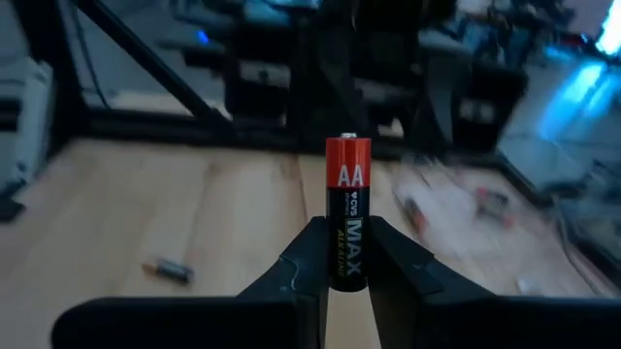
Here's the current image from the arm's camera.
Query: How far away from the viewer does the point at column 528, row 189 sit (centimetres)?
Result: 52.8 centimetres.
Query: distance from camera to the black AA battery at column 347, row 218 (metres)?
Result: 0.093 metres.
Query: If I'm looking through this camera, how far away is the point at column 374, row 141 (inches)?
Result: 22.4 inches.
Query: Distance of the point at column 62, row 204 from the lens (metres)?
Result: 0.358 metres.
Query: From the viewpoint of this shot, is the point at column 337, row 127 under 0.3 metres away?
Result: Yes.
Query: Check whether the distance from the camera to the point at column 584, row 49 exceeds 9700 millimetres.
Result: No.
